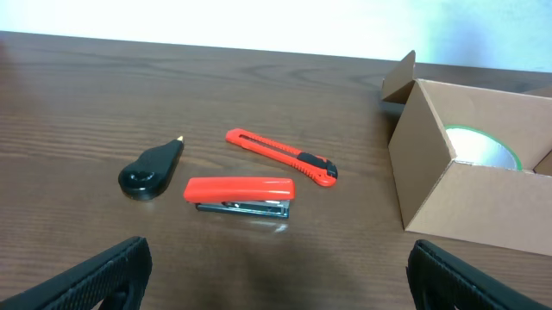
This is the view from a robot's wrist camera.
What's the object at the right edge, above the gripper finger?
It's an open cardboard box with a round, shiny item inside.
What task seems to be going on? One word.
Packing
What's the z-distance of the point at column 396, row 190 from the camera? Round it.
32 centimetres
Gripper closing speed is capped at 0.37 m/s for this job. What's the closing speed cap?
0.37 m/s
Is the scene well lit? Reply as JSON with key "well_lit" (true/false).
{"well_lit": true}
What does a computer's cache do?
It keeps frequently used data close at hand so it can be accessed faster.
